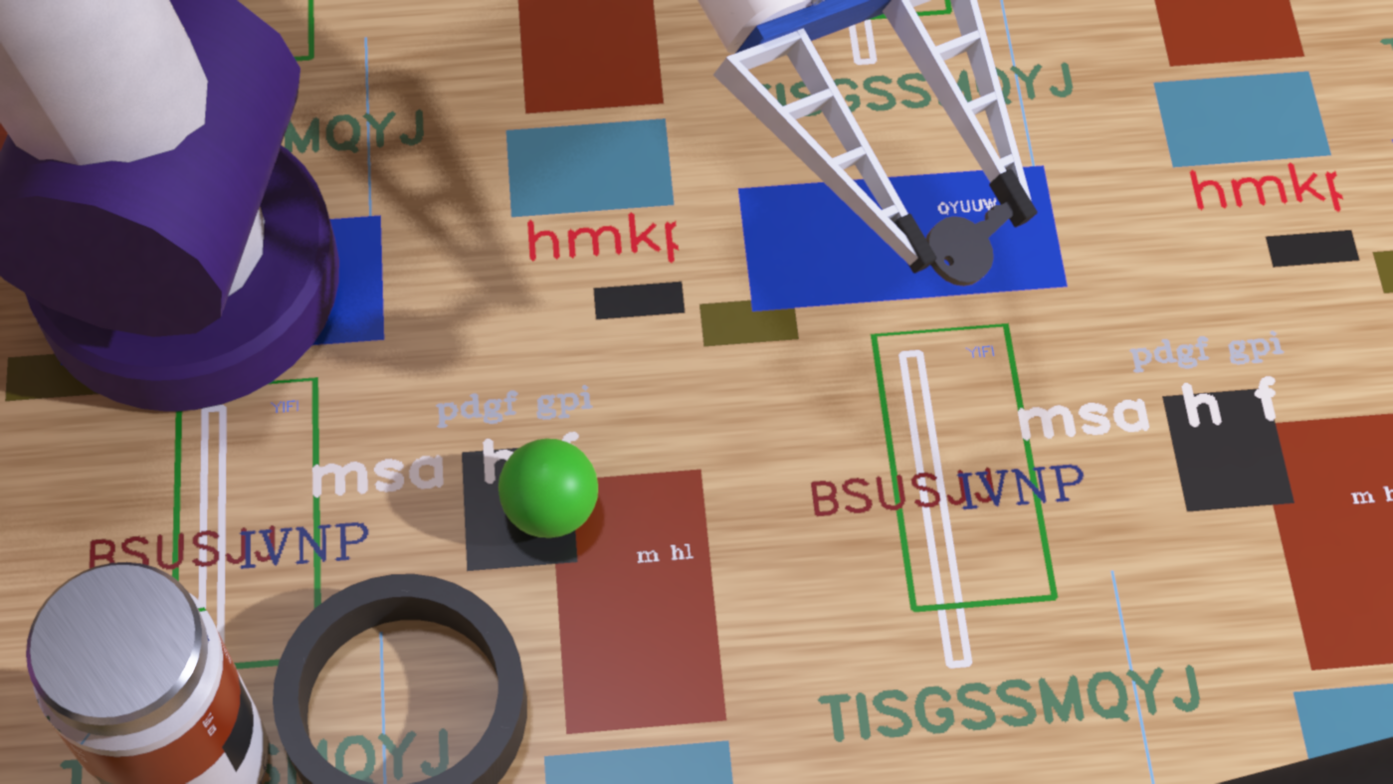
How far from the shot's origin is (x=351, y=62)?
101.8 centimetres

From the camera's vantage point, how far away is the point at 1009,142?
828 mm

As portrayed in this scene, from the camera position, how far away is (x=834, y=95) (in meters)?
0.805

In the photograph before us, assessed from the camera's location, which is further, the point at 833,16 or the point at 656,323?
the point at 656,323

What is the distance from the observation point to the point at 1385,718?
87.0 cm

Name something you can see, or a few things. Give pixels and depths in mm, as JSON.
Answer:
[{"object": "ball", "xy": [548, 488], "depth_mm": 875}]

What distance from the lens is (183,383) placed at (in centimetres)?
90.9

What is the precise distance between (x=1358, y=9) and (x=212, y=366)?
1.786 ft

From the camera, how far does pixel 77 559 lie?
90.1 centimetres

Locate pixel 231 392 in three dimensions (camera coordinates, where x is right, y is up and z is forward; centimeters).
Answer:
(-19.3, 0.0, 92.5)

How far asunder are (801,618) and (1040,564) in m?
0.100

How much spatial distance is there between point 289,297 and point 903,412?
0.259 metres

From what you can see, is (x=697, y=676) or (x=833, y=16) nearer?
(x=833, y=16)

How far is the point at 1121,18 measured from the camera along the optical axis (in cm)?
103.1

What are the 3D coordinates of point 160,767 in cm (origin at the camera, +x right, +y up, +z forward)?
(-18.5, -13.0, 77.3)

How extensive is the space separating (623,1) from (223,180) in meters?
0.259

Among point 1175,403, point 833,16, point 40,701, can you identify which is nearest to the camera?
point 40,701

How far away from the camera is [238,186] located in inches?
33.65
